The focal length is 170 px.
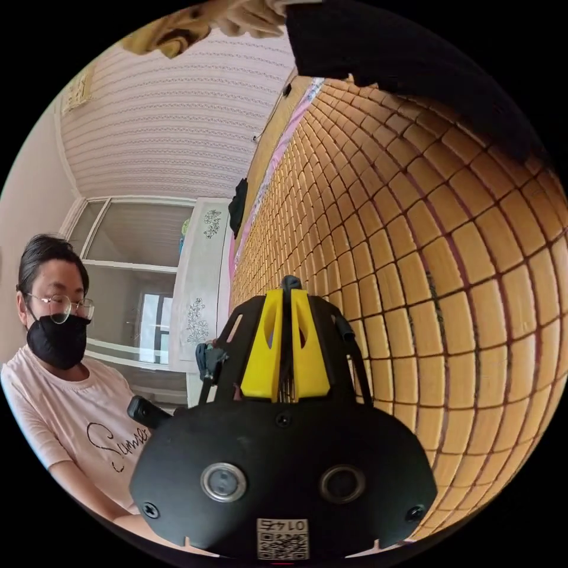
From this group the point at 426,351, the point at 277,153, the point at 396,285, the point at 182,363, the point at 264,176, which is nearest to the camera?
the point at 426,351

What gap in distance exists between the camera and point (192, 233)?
1596 mm

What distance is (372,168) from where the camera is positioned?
0.147 m

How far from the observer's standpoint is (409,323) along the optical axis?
0.110m

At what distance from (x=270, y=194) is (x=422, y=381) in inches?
24.60

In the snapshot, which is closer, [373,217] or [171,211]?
[373,217]

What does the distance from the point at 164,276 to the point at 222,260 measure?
0.690 meters

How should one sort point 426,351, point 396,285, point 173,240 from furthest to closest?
1. point 173,240
2. point 396,285
3. point 426,351

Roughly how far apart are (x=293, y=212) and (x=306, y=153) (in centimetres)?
14.6

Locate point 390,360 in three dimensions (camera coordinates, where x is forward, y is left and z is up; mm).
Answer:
(121, -93, -61)

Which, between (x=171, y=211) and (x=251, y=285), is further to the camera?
(x=171, y=211)

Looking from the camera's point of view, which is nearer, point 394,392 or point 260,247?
point 394,392

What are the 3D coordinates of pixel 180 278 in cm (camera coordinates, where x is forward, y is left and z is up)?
(144.4, 102.7, 11.7)

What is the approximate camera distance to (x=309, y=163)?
28.7 centimetres

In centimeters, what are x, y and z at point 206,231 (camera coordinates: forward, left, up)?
(163.9, 85.3, 64.1)

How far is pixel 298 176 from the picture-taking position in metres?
0.333

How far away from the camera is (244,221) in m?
1.152

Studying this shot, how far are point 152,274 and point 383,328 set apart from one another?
2.048 meters

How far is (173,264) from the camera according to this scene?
1.655 m

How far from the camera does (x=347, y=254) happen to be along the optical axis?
0.615ft

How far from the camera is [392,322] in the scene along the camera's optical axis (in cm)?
12.5

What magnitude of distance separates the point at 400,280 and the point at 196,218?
2068 mm

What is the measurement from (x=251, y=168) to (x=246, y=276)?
3.829ft
